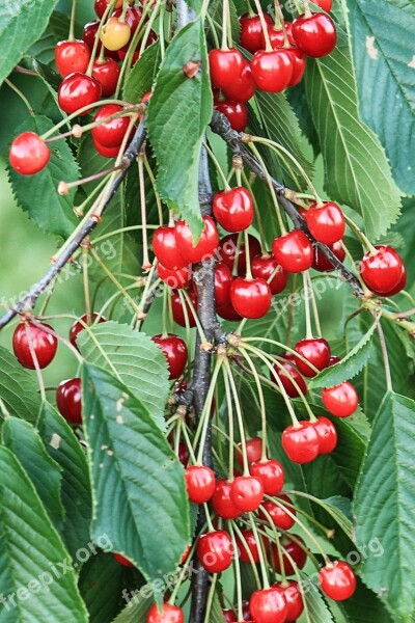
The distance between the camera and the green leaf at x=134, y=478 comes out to 58.3 cm.
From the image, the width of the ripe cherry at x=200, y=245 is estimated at 1.9 cm.
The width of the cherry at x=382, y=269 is 1.9 cm.
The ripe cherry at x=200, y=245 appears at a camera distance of 62.5 cm.
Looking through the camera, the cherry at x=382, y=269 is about 65.3 cm away.
